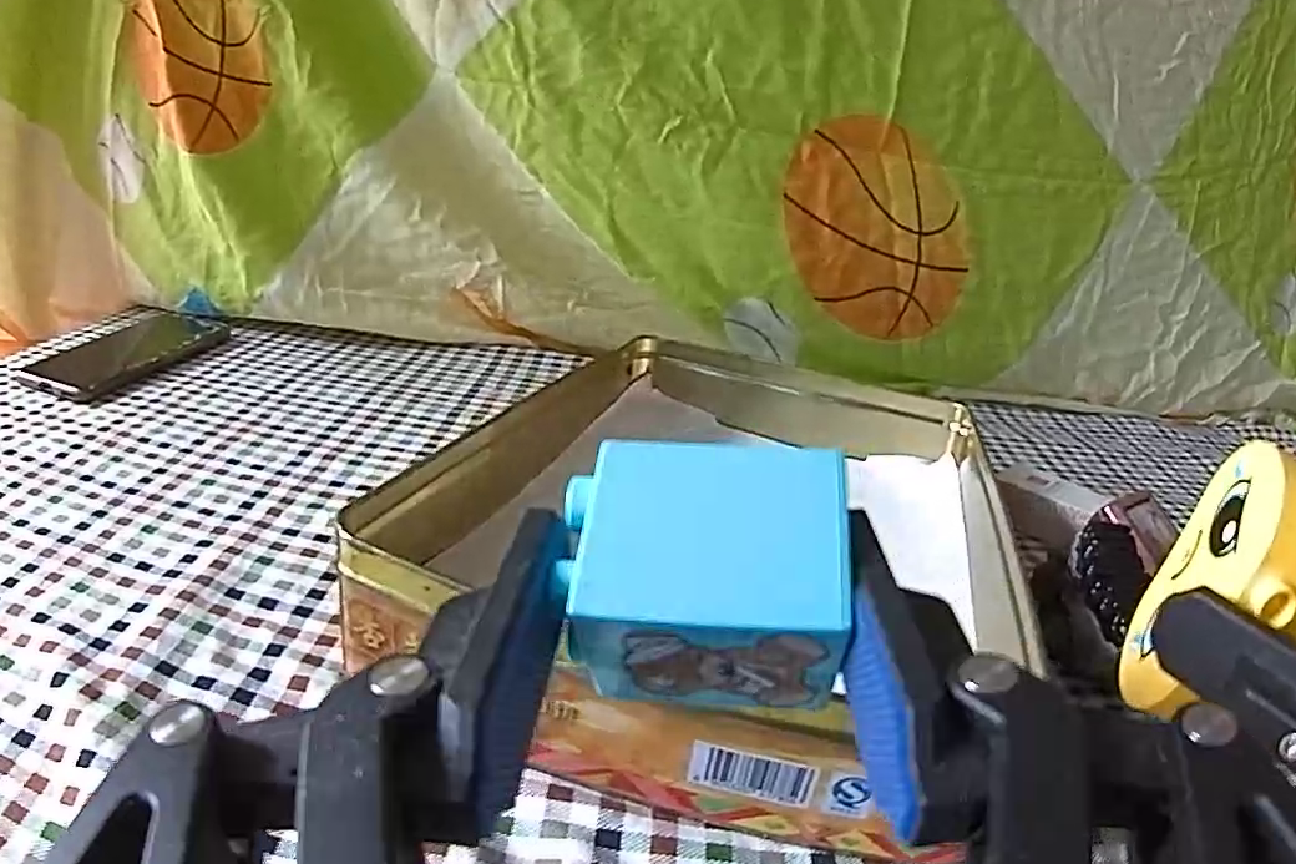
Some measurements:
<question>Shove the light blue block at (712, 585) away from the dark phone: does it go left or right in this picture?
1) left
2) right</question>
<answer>2</answer>
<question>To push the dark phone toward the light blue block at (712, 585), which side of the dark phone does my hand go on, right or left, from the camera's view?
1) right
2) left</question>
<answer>2</answer>
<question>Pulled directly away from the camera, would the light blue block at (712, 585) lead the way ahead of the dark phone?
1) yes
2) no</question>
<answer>2</answer>
